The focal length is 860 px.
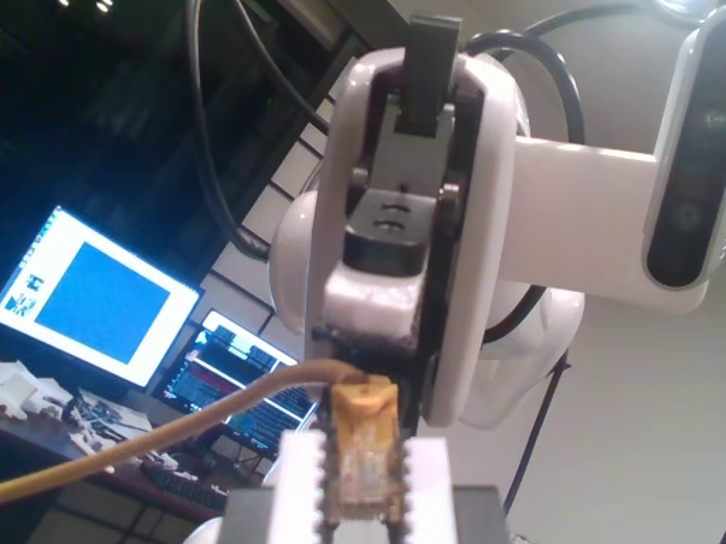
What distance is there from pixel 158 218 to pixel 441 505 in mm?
2952

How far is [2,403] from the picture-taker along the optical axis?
1.716 meters

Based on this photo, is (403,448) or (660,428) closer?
(403,448)

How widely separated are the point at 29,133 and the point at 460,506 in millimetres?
2872

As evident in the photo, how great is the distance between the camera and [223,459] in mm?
2502

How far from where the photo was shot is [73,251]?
6.853 ft

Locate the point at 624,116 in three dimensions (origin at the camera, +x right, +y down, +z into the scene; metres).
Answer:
(0.871, -0.517, 2.870)

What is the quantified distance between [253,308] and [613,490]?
1.344m

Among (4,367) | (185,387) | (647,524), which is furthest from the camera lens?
(647,524)

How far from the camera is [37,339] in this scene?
82.27 inches

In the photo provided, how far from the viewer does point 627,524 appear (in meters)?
2.778

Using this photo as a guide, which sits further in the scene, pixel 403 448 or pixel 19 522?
pixel 19 522

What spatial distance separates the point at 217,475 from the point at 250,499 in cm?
230.4

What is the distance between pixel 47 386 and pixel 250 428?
0.734 metres

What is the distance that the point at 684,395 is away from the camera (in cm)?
287.2

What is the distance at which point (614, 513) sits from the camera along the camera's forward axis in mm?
2824

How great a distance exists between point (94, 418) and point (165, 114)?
4.158 ft

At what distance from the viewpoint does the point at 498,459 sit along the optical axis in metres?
3.080

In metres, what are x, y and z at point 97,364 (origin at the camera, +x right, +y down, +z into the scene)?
(-0.664, 0.232, 2.188)

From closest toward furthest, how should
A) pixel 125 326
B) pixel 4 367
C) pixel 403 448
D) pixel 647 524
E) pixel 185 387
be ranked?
pixel 403 448, pixel 4 367, pixel 125 326, pixel 185 387, pixel 647 524

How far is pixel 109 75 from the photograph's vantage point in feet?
9.378

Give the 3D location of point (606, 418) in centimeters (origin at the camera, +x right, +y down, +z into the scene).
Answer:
(84.7, 51.1, 301.3)

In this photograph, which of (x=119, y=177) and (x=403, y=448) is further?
(x=119, y=177)
